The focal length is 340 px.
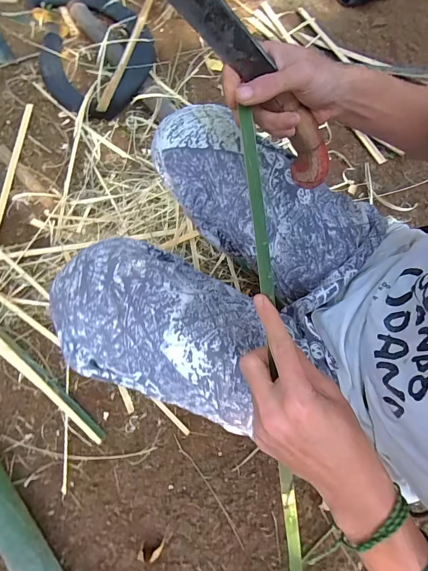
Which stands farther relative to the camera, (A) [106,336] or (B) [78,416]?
(B) [78,416]

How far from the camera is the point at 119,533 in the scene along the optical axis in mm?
693

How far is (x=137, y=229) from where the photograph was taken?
0.831 metres

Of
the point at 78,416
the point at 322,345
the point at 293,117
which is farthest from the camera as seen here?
the point at 78,416

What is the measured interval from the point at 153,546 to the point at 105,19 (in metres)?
1.447

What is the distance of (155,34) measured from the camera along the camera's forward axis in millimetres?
980

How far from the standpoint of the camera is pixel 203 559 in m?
0.675

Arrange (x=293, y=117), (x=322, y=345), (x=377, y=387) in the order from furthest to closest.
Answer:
1. (x=322, y=345)
2. (x=377, y=387)
3. (x=293, y=117)

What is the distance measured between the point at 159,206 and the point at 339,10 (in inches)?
38.41

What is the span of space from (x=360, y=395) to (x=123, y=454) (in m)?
0.495

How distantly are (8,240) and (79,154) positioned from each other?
0.285m

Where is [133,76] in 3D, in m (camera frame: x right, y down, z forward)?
(-0.229, -0.595, 0.897)

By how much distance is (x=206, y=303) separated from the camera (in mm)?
371

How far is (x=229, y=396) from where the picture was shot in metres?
0.374

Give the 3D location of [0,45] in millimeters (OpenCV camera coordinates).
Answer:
(-680, -768, 1011)

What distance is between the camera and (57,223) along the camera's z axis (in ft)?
2.753

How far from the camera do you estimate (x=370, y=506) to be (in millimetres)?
278

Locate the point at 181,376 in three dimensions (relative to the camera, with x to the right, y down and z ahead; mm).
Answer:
(-32, 86, 359)

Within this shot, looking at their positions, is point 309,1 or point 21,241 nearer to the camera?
point 21,241

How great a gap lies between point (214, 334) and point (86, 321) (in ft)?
0.402

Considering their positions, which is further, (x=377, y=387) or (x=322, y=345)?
(x=322, y=345)

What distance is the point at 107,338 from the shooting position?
33.1cm

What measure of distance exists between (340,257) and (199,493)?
0.518 m
